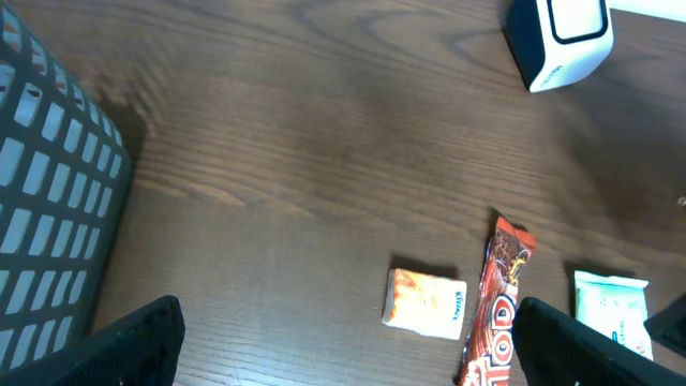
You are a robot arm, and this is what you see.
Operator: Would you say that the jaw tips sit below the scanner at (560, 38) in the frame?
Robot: yes
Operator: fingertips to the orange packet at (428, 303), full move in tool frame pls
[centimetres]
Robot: 7.8 right, 16.5 down, 17.8 forward
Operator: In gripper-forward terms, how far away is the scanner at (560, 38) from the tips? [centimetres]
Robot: 33.9
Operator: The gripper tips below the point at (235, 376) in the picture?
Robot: no
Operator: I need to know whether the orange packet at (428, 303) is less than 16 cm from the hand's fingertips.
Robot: no
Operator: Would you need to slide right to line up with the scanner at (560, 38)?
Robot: yes
